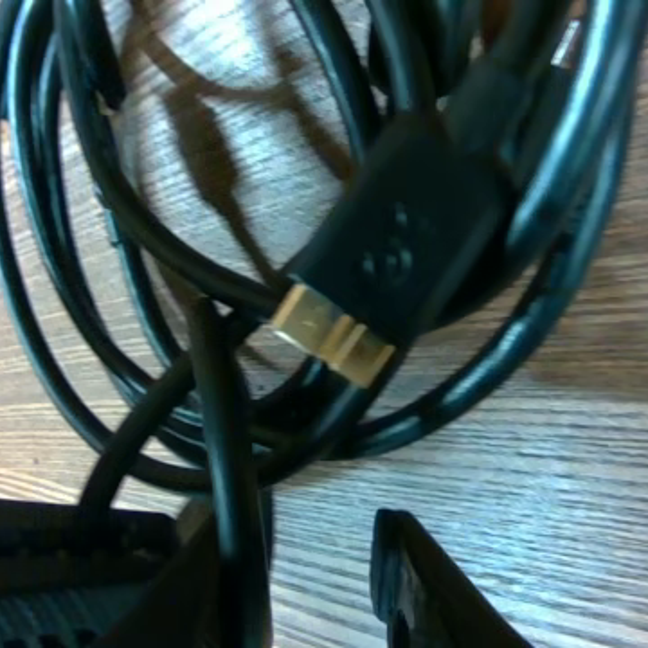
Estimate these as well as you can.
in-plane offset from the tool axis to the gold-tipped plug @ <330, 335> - Right by 0.1 inches, then up by 1.4 inches.
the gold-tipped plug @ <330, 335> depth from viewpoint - 3.3 inches.
